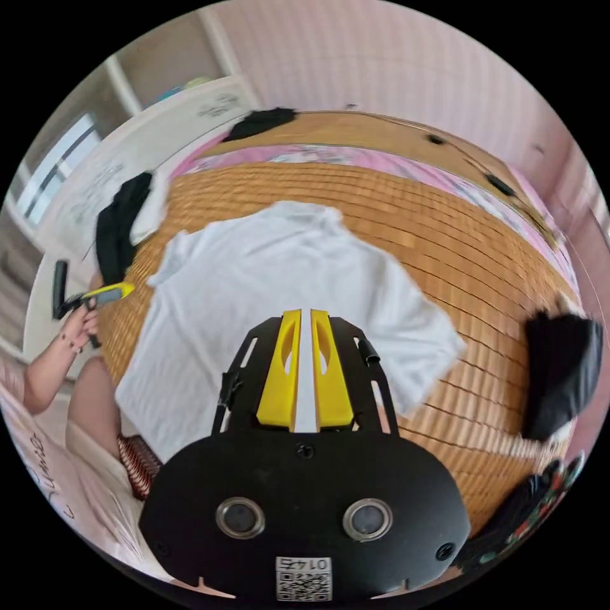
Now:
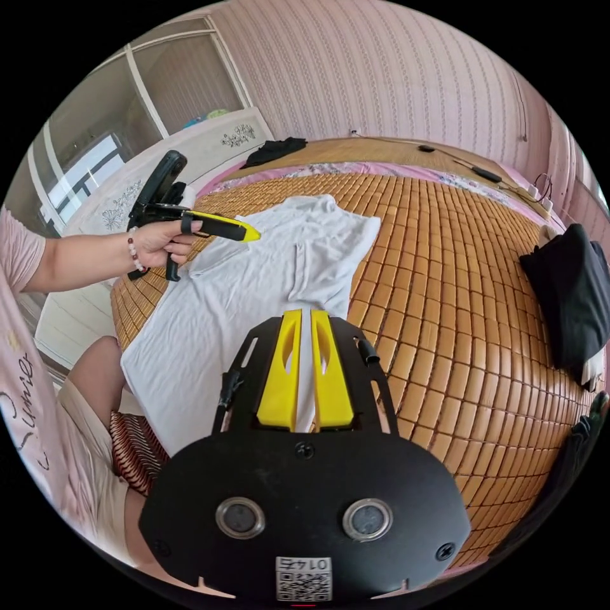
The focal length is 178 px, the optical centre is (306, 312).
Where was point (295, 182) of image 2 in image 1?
[286, 171]
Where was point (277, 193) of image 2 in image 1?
[264, 186]
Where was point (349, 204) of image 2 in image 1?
[355, 220]
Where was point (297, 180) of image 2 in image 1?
[288, 167]
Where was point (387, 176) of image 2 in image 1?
[397, 177]
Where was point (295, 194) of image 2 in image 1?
[286, 191]
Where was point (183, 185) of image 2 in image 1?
[152, 175]
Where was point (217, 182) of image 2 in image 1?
[194, 159]
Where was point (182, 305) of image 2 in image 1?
[168, 348]
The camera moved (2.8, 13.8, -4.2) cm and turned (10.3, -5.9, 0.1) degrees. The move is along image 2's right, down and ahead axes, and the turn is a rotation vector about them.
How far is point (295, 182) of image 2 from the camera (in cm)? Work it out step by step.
In image 1: (286, 171)
Lens distortion: too large to triangulate
Depth by eye ≈ 56.9 cm
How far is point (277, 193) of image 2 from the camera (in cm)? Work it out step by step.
In image 1: (264, 186)
Lens distortion: too large to triangulate
Depth by eye ≈ 53.7 cm
